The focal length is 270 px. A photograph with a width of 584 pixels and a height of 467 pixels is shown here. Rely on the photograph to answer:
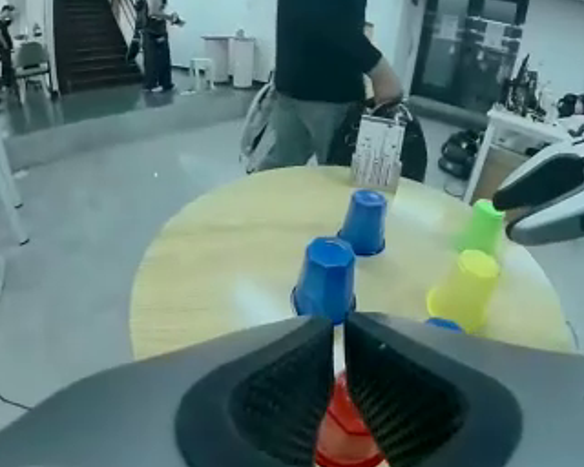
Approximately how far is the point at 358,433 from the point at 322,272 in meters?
0.141

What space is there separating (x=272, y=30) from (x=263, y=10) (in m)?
0.349

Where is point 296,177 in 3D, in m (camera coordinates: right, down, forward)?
(0.008, -0.115, 0.564)

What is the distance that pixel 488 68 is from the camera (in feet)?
10.952

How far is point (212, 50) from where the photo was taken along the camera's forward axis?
3490 millimetres

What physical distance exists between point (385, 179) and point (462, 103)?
189.81 inches

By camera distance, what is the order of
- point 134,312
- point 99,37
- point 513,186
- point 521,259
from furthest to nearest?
point 99,37 > point 521,259 > point 134,312 > point 513,186

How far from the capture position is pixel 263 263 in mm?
367

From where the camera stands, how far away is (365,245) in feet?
1.230

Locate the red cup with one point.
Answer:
(345,442)

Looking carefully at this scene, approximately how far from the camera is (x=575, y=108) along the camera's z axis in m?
1.859

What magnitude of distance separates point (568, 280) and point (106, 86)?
542.0 cm

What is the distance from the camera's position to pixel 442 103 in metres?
4.063

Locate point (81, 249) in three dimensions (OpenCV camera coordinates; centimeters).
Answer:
(-113.1, 12.0, 134.5)

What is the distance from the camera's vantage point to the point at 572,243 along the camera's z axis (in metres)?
1.515

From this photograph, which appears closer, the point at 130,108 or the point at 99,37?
the point at 130,108

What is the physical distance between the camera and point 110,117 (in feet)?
7.573

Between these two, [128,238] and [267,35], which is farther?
[267,35]
